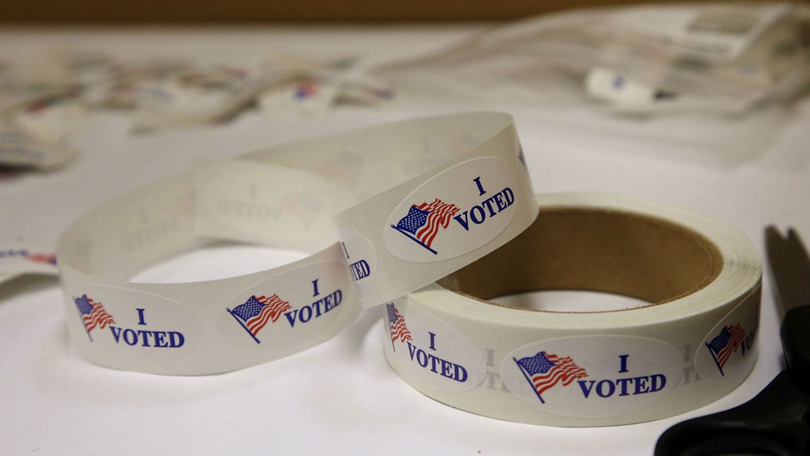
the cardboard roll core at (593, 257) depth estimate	0.337 m
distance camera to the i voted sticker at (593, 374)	0.265 m
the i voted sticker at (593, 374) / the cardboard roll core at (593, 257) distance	0.077 m
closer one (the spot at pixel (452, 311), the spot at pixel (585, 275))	The spot at pixel (452, 311)
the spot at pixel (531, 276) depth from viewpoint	0.341 m
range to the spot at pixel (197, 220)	0.388 m
